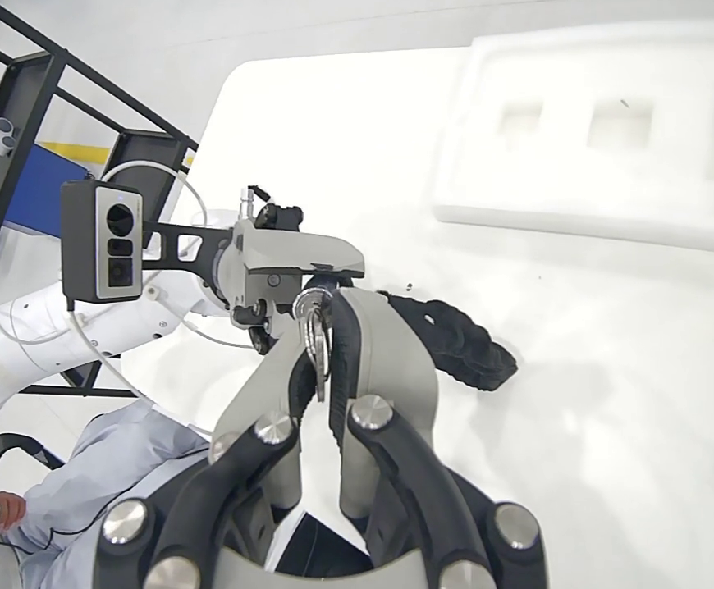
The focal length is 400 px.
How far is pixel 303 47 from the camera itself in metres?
1.51

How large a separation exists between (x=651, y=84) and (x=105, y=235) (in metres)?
0.48

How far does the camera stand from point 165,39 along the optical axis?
200.6 cm

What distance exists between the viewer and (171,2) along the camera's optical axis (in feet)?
6.86

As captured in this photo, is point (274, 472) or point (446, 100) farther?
point (446, 100)

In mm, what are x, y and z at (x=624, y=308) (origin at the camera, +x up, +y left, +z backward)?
(-13, -246, -365)

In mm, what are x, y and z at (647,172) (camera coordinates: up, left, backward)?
(109, -259, -358)

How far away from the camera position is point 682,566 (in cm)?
29.6

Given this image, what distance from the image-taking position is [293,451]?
83mm

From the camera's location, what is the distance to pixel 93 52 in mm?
2403

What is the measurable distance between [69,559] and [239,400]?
884 millimetres

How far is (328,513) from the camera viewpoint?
43.3 centimetres

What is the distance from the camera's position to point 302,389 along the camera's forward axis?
10.6 centimetres

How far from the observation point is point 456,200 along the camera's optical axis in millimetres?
422

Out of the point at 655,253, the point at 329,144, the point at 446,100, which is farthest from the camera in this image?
the point at 329,144

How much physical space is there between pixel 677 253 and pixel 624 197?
70 mm

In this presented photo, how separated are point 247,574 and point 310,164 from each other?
0.57 meters

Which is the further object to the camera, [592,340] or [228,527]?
[592,340]

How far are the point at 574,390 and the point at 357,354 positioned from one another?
1.137 ft

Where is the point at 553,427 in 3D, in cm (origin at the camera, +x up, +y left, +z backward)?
(-12.6, -18.3, -36.5)

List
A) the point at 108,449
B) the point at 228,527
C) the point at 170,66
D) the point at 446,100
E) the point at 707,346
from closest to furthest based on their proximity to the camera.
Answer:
the point at 228,527
the point at 707,346
the point at 446,100
the point at 108,449
the point at 170,66

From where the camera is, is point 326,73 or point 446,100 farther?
point 326,73

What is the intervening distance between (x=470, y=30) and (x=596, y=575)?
1372 millimetres
